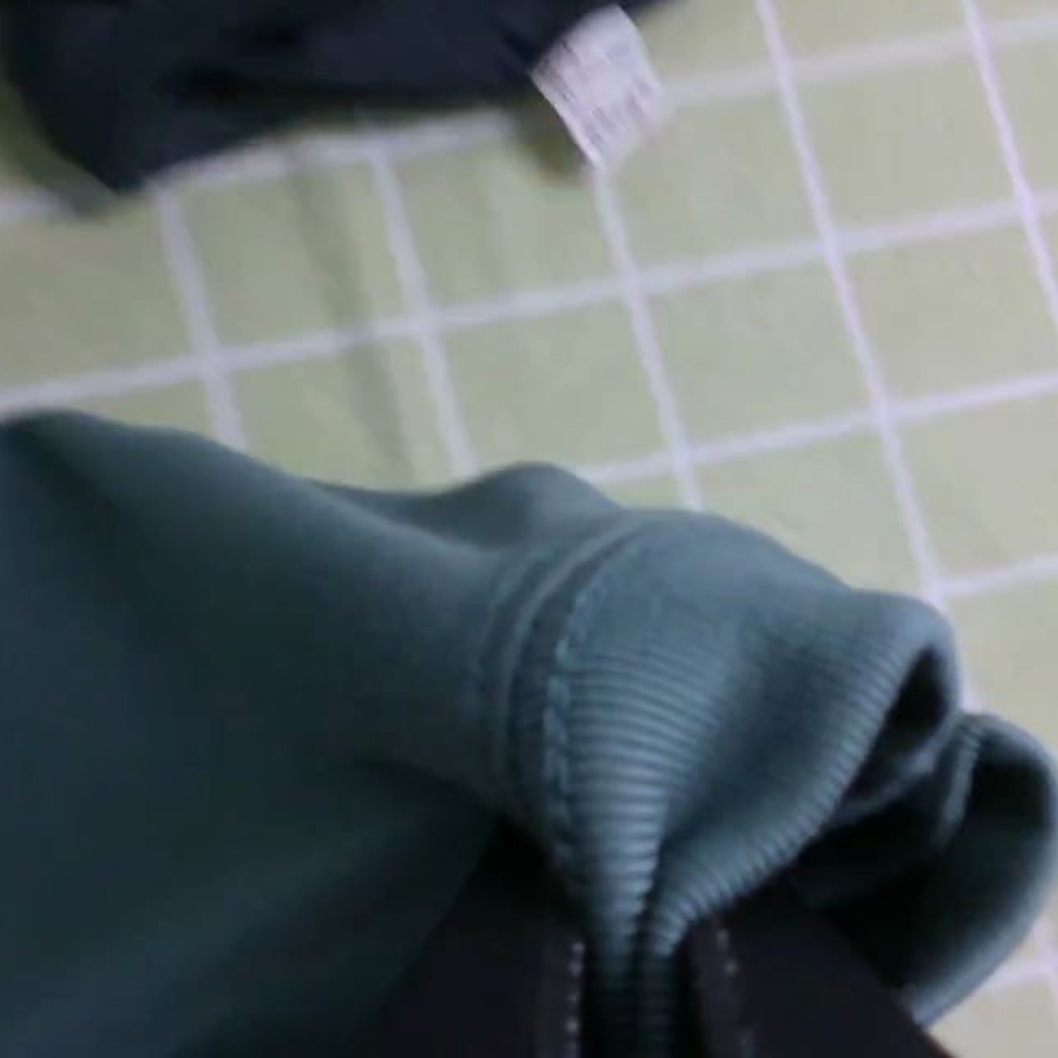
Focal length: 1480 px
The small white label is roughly 2.3 cm across.
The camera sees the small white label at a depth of 31.1 cm.
